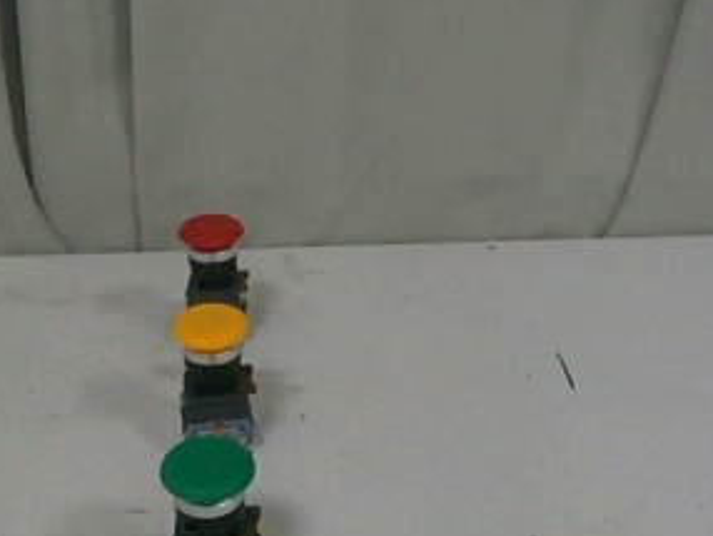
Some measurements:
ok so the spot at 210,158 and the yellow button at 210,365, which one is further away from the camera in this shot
The spot at 210,158.

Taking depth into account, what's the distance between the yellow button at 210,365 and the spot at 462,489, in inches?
5.5in.

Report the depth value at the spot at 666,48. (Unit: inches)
25.4in.

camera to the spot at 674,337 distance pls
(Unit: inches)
24.3in.

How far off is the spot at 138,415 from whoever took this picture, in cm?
53.9cm.

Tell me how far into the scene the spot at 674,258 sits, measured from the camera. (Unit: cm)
70.5cm.

